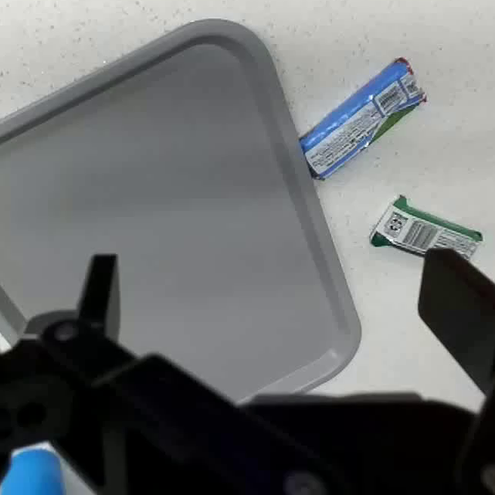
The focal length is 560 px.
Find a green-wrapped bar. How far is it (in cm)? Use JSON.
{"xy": [426, 231], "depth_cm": 55.4}
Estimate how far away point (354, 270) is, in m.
0.578
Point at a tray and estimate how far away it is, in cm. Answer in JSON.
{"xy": [144, 194], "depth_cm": 48.4}
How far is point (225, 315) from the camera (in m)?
0.561
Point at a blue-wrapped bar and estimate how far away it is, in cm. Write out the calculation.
Location: (363, 121)
Edge pixels: (305, 162), (416, 75)
Apparent span = √((416 − 305)² + (162 − 75)²) = 141 px
Actual span ≈ 11.6 cm
Depth = focal length × actual span / apparent span = 560 × 11.6 / 141 = 46.1 cm
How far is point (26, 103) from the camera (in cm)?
43.1
